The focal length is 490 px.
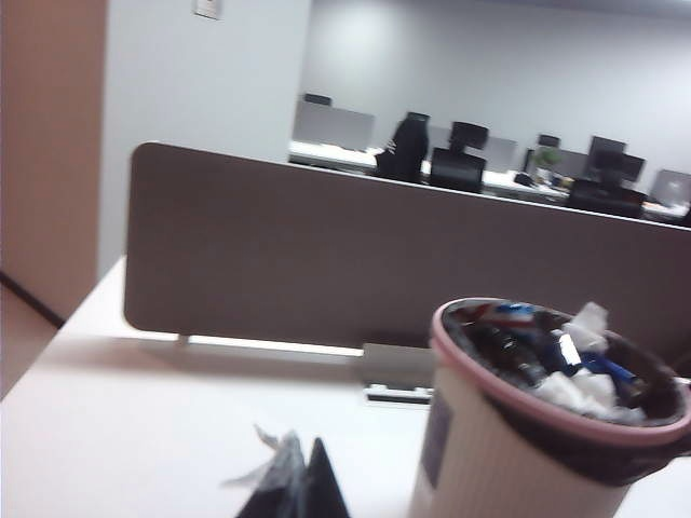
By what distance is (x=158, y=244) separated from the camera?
2.607ft

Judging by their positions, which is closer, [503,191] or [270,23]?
[270,23]

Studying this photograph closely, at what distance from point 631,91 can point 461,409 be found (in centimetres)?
516.8

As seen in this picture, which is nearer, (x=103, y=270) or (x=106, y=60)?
(x=106, y=60)

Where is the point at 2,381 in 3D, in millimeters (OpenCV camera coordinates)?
(-1321, 455, 1841)

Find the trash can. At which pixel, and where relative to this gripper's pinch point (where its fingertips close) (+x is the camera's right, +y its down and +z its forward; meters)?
(507, 463), offset (0.146, 0.144, 0.345)

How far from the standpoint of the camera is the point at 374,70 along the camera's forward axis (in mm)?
5159

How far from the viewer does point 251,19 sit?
2.156 meters

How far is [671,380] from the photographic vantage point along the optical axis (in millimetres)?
491

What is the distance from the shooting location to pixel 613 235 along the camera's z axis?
92.4cm

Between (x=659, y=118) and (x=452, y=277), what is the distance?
4.746 m

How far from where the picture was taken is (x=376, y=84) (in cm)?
520.2

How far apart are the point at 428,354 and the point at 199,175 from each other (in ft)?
1.664

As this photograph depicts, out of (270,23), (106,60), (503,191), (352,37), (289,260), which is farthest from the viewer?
(352,37)

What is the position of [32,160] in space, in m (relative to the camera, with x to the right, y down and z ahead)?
(-1.371, -0.427, 2.097)

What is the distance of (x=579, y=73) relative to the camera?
479.0cm

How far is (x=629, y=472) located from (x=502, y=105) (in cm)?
517.8

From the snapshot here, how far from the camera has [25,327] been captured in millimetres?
2203
